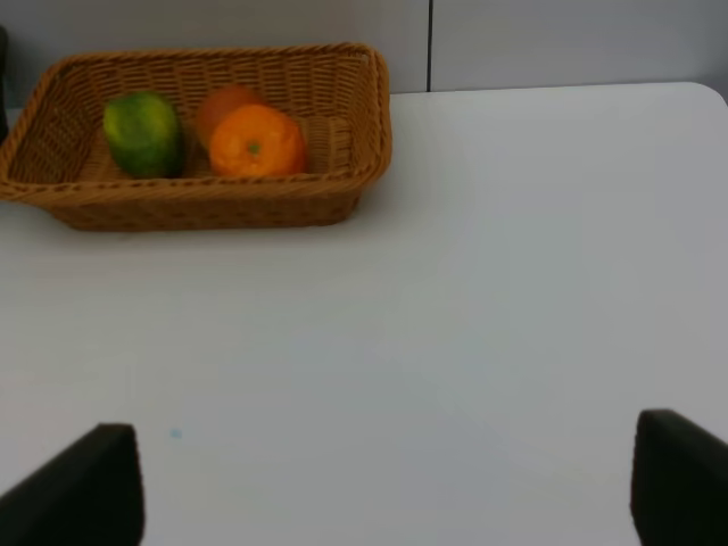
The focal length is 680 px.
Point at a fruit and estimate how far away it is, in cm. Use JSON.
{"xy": [142, 127], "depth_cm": 53.9}
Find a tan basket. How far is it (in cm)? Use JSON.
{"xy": [59, 170], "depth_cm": 57.4}
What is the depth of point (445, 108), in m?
0.667
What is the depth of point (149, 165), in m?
0.547
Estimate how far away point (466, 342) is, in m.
0.466
